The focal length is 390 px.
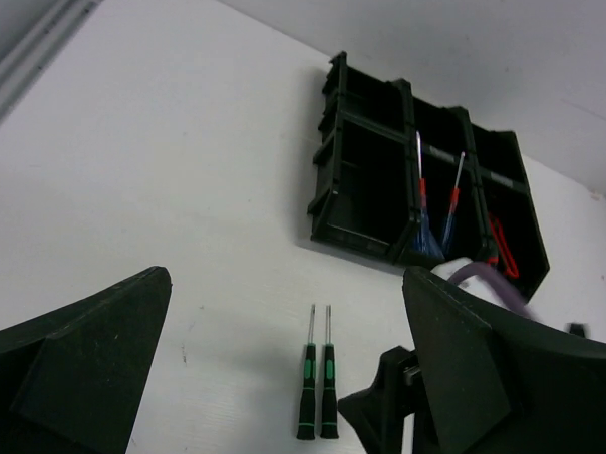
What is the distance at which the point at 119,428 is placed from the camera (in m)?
0.108

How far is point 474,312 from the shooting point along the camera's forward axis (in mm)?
96

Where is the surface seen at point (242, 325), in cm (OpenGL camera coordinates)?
(-6.6, -10.6, -42.0)

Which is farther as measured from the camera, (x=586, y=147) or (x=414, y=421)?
(x=586, y=147)

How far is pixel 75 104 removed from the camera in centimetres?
46.3

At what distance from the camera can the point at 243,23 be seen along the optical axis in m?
0.664

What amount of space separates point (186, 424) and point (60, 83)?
41.7 cm

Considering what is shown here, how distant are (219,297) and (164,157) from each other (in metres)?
0.187

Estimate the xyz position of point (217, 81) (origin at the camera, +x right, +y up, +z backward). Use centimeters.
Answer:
(-12.6, 21.4, -57.5)

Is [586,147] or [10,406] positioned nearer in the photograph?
[10,406]

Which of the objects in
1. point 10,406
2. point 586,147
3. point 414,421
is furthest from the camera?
point 586,147

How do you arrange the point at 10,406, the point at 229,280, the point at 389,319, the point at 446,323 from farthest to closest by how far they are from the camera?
1. the point at 389,319
2. the point at 229,280
3. the point at 446,323
4. the point at 10,406

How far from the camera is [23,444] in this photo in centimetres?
7.3

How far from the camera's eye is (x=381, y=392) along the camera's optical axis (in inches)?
11.08

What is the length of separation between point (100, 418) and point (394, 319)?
0.446 metres

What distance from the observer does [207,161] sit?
50.1cm

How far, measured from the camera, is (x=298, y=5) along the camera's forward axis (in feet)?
2.157

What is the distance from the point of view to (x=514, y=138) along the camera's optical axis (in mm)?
700

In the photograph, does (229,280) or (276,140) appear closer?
(229,280)

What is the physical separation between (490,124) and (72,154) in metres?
0.750

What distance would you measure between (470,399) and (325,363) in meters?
0.358

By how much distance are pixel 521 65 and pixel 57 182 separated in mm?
744

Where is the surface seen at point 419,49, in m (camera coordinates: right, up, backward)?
(0.206, 0.313, -0.691)
